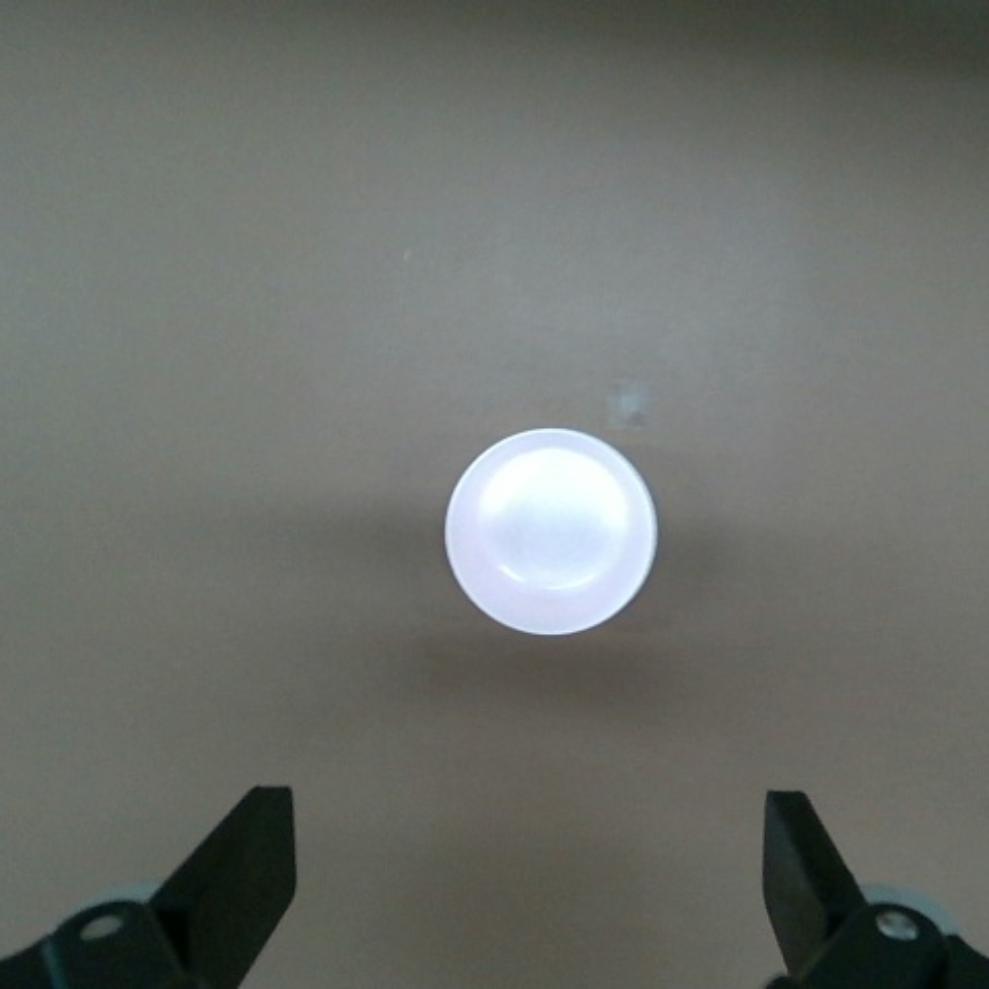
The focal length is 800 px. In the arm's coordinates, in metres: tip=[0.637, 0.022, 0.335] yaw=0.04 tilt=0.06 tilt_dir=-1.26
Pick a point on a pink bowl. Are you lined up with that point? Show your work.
Pink bowl: pixel (547, 534)
Going straight down, the gripper lands at: (559, 526)
Error right in the image ≈ -0.008 m
Error up in the image ≈ -0.006 m
Image right, in the arm's axes = (cos(yaw), sin(yaw)) = (cos(0.04), sin(0.04)) = (0.999, 0.040)
Image up, in the arm's axes = (-sin(yaw), cos(yaw)) = (-0.040, 0.999)
Move = error right · image right + error up · image up = -0.008 · (0.999, 0.040) + (-0.006) · (-0.040, 0.999) = (-0.008, -0.006) m
Target = tip + move = (0.637, 0.022) + (-0.008, -0.006) = (0.629, 0.016) m
Length of the move = √((-0.008)² + (-0.006)²) = 0.010 m
Lined up (within 0.02 m)? 0.010 < 0.02, so yes
